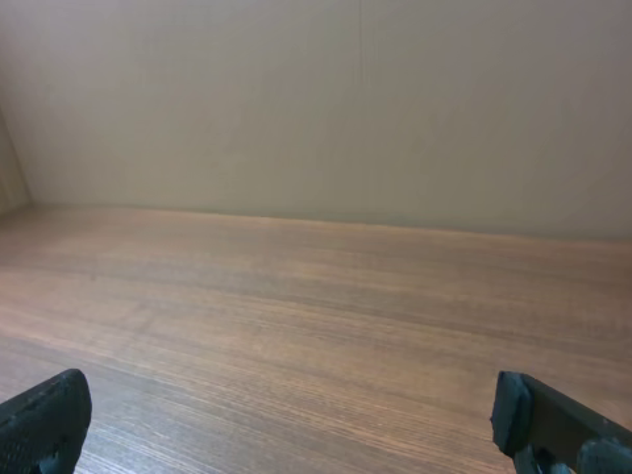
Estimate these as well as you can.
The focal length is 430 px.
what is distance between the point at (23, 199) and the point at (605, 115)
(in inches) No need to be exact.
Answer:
44 inches
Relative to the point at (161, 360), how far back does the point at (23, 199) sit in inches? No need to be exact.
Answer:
22 inches
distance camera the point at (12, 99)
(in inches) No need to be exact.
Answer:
34 inches
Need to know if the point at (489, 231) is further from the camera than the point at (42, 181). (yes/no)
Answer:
No
